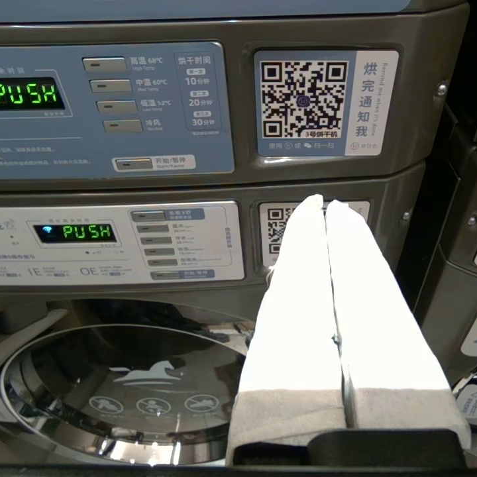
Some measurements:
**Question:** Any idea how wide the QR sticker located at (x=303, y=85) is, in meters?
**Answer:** 0.061 meters

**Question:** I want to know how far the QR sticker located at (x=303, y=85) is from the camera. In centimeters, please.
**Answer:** 30.8 centimeters

